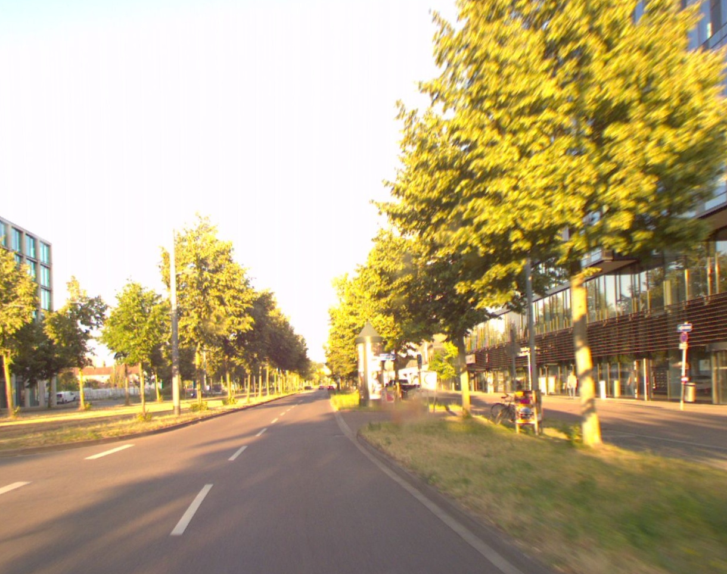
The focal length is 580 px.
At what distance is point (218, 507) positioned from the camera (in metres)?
6.66

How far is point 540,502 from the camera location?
6013 mm

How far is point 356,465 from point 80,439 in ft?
26.0

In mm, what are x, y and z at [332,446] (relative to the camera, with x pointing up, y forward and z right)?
(-3926, 14115, -816)

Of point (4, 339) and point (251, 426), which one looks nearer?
point (251, 426)

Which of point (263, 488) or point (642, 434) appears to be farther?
point (642, 434)

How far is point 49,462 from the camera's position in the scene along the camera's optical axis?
1051cm

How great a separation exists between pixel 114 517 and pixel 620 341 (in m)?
37.5

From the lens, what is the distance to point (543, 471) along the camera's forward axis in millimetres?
7979

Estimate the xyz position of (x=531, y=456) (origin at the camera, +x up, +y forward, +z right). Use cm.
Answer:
(-293, 1029, 282)

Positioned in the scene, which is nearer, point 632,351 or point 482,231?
point 482,231

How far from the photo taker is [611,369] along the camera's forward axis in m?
39.7

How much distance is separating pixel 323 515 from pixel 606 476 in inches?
163

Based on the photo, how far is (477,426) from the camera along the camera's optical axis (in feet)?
59.5

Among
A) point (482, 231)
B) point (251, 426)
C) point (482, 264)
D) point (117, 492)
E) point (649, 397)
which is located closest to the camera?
point (117, 492)

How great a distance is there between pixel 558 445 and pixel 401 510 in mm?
7132

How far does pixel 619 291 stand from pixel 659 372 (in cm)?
653

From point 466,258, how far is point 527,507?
24.7ft

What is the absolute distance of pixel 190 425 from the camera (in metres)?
21.6

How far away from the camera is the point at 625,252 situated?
11736mm

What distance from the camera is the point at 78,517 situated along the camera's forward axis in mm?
5968

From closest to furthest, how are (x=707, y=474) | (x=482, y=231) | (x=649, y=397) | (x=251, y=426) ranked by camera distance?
(x=707, y=474) < (x=482, y=231) < (x=251, y=426) < (x=649, y=397)

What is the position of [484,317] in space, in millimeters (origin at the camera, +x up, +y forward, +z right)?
(-1094, 20601, 3905)
